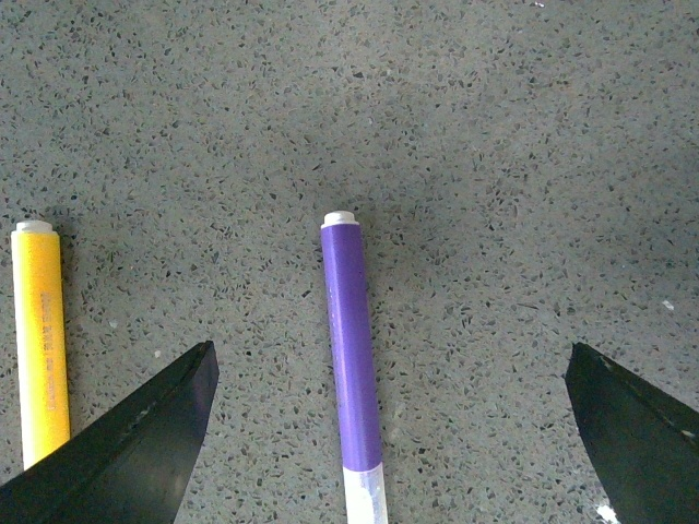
<question>How far are the pincers' tips from the purple pen in cm?</question>
<answer>6.1 centimetres</answer>
